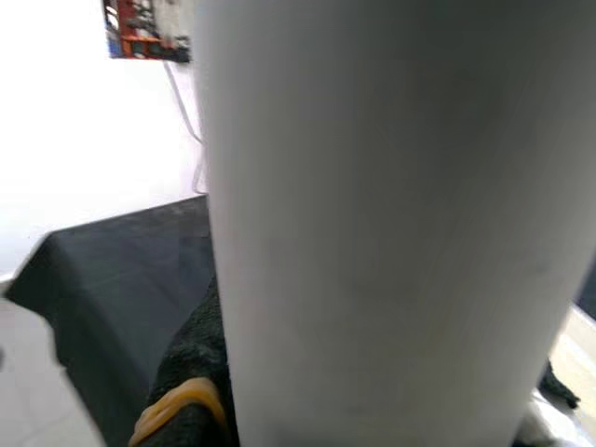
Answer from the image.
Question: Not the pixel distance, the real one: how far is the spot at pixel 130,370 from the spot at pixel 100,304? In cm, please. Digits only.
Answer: 10.2

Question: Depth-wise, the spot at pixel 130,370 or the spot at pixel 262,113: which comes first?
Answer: spot at pixel 262,113

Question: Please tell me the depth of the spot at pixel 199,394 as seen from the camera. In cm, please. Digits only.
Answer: 6.3

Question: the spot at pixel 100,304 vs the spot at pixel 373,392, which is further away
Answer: spot at pixel 100,304

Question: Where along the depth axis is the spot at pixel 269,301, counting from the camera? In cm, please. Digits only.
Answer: 5.4

